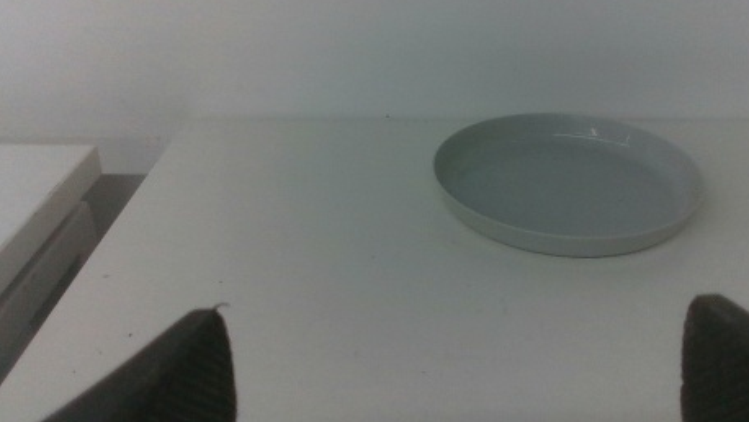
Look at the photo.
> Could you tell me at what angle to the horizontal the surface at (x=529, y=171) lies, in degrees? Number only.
1
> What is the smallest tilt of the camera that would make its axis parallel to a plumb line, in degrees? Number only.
60
